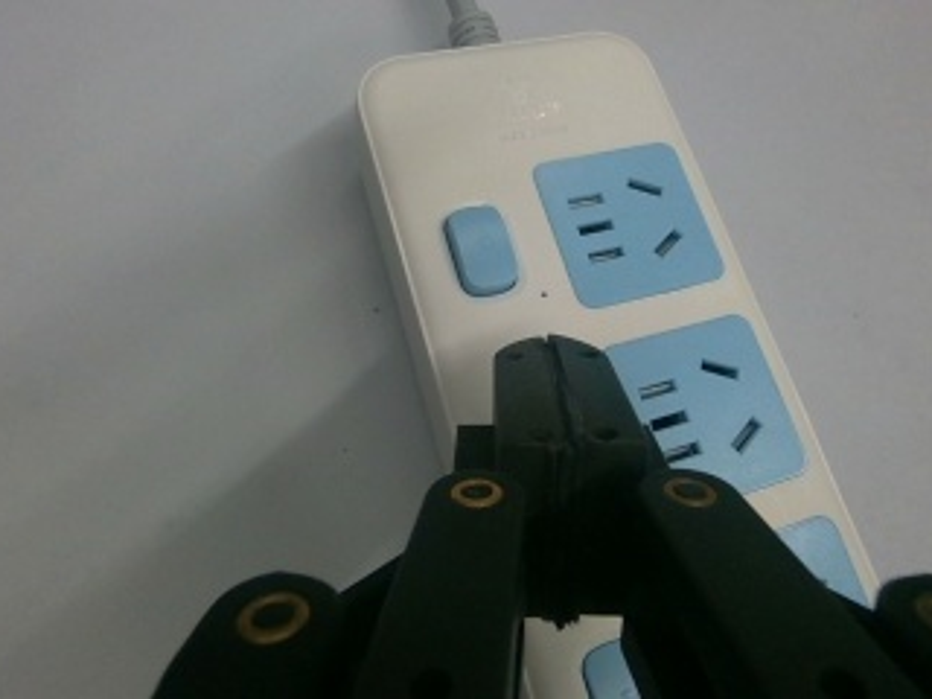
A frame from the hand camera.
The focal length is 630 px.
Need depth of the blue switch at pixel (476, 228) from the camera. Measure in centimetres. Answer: 12.7
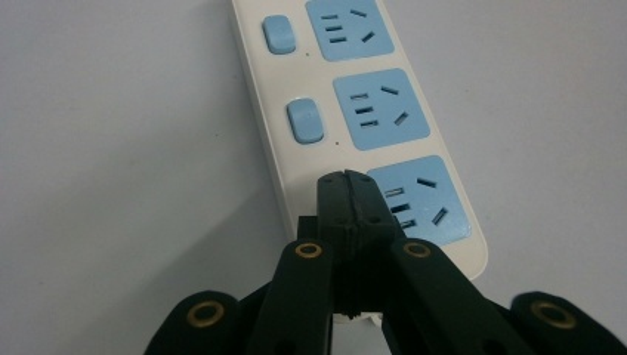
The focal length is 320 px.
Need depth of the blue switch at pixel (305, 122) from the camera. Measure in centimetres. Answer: 12.9
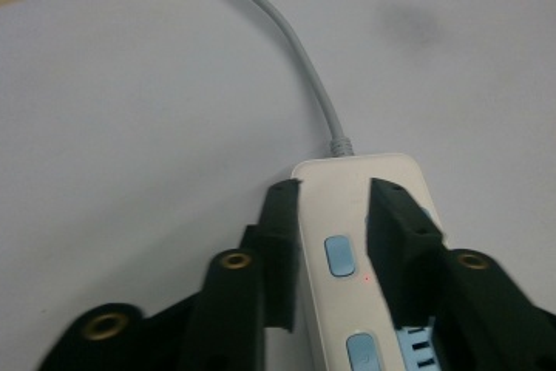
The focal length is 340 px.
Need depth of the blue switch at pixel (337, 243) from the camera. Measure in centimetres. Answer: 15.1
